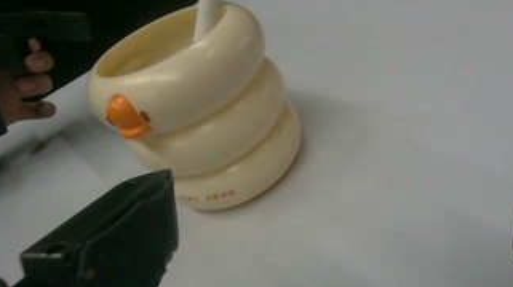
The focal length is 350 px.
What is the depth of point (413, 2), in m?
0.348
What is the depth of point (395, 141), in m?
0.218
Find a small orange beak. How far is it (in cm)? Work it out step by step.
Pixel: (127, 117)
Edges: (108, 104), (144, 133)
Apparent size = √((144 - 108)² + (133 - 104)²) = 46 px
Real size ≈ 2.0 cm
Distance from the camera = focal length × real size / apparent size = 350 × 2.0 / 46 = 15.2 cm
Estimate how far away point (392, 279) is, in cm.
15.7
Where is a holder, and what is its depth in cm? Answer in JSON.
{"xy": [198, 109], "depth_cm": 16.5}
